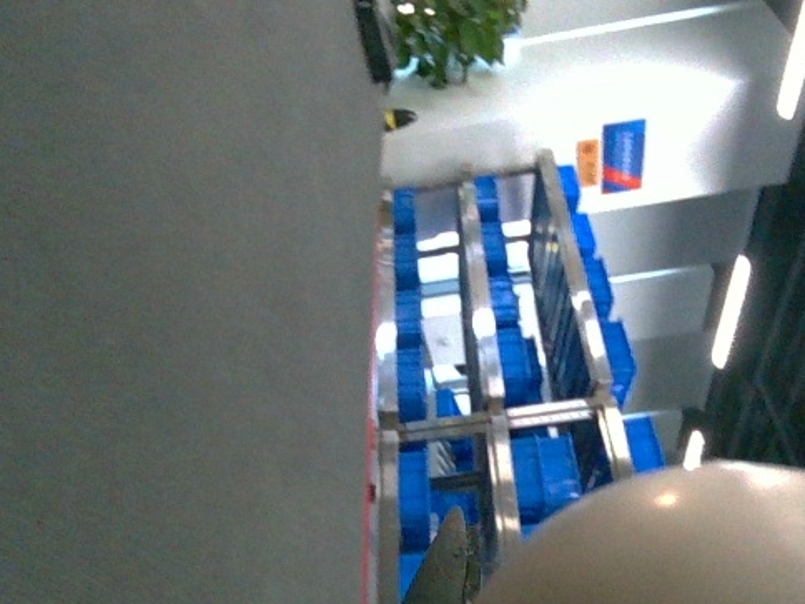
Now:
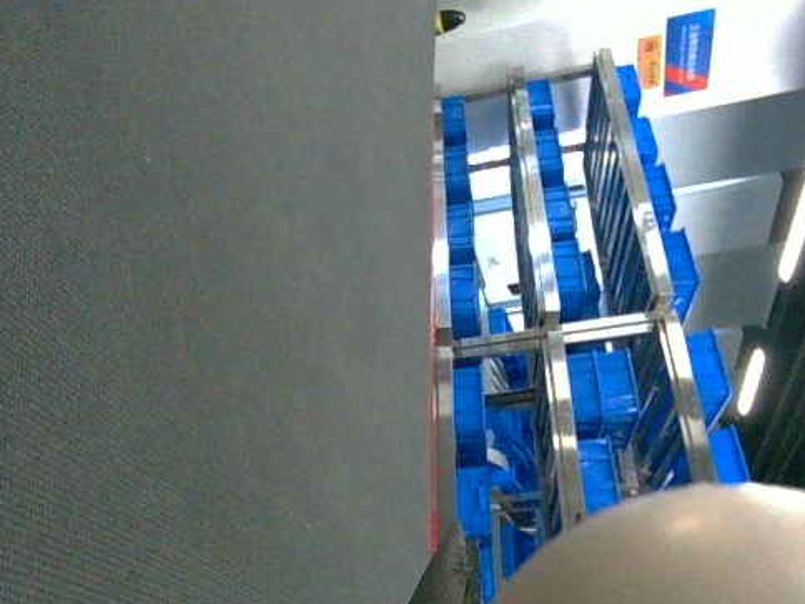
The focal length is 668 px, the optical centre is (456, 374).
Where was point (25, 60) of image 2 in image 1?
[11, 286]
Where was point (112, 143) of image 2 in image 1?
[78, 336]
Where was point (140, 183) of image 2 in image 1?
[100, 365]
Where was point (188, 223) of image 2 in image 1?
[140, 390]
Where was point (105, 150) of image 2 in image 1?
[72, 344]
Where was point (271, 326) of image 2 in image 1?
[212, 467]
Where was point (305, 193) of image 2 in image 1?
[249, 334]
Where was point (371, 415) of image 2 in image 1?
[305, 532]
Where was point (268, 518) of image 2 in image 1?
out of view
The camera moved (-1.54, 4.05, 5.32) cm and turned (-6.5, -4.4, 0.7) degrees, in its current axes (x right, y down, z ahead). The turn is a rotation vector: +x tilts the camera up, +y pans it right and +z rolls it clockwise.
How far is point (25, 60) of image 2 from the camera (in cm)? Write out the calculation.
Match in image 1: (11, 286)
Lens distortion: small
With the camera's turn undone = (11, 286) rotated by (6.5, 4.4, -0.7) degrees = (72, 218)
Shift in y = 218 - 60 = 158 px
Pixels from centre = 218 - 374 = -156 px
Depth = (focal length · move down - pixels from centre · move ahead) / shift = (668 · 4.05 - (-156) · 5.32) / 158 = (2705.4 - (-829.92)) / 158 = 3535.32 / 158 = 22.4 cm
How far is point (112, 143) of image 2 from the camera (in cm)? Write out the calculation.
Match in image 1: (78, 336)
Lens distortion: small
With the camera's turn undone = (78, 336) rotated by (6.5, 4.4, -0.7) degrees = (138, 266)
Shift in y = 266 - 143 = 123 px
Pixels from centre = 266 - 374 = -108 px
Depth = (focal length · move down - pixels from centre · move ahead) / shift = (668 · 4.05 - (-108) · 5.32) / 123 = (2705.4 - (-574.56)) / 123 = 3279.96 / 123 = 26.7 cm
